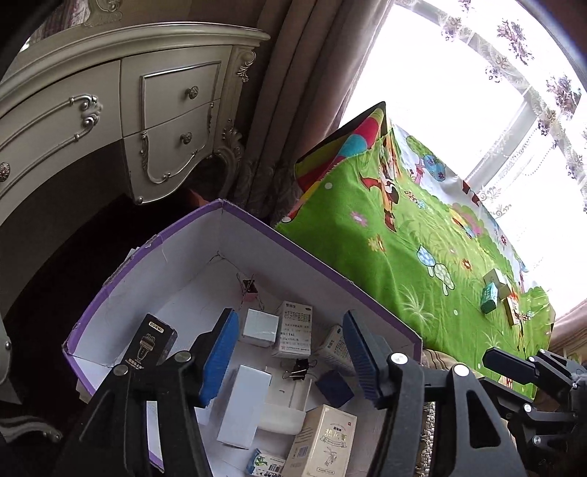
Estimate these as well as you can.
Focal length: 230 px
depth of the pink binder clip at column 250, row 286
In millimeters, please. around 310 mm
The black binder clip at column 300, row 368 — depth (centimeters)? around 26.1 cm
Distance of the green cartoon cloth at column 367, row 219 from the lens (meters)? around 0.269 m
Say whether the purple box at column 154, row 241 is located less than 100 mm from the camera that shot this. no
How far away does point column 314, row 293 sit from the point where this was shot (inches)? around 10.8 in
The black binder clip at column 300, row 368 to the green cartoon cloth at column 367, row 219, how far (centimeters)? around 20.5 cm
